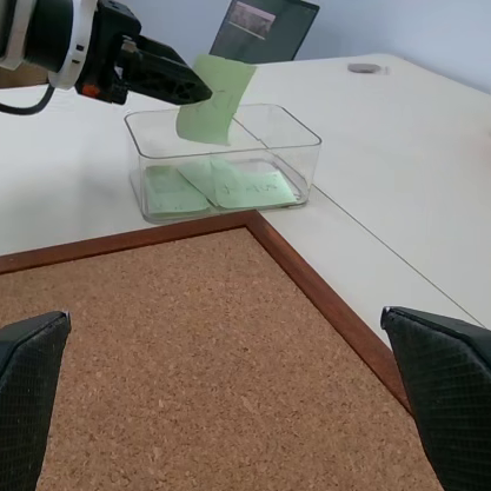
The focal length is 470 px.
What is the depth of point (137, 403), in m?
0.219
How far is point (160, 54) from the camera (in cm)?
32.7
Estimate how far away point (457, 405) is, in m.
0.075
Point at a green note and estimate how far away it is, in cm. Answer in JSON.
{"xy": [204, 123], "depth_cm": 38.3}
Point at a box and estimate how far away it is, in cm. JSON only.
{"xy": [264, 171], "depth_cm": 37.8}
